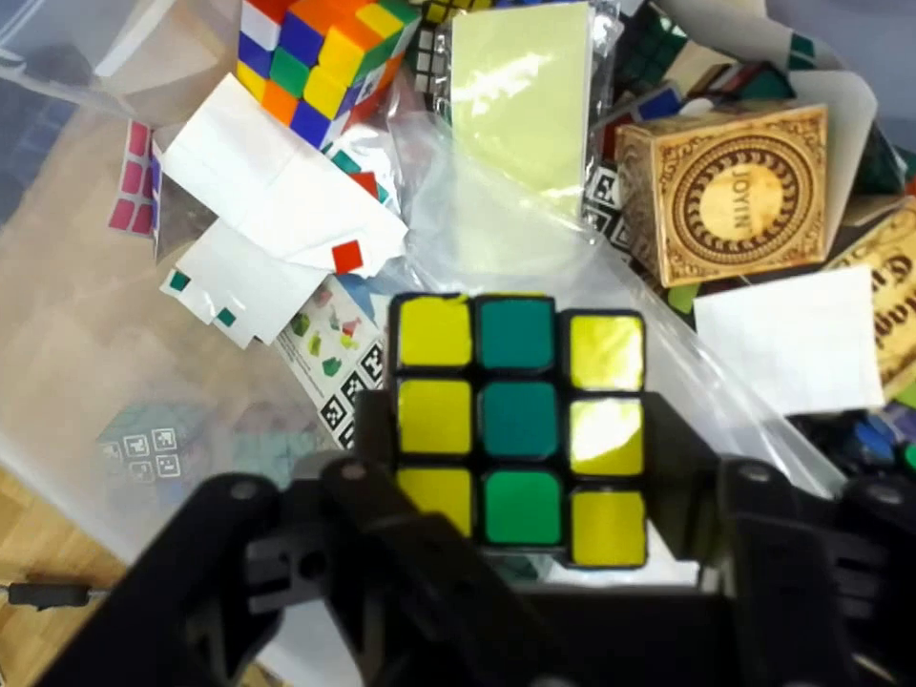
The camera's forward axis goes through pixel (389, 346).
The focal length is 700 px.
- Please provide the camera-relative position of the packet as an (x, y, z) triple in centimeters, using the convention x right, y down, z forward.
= (6.1, -9.7, 30.6)
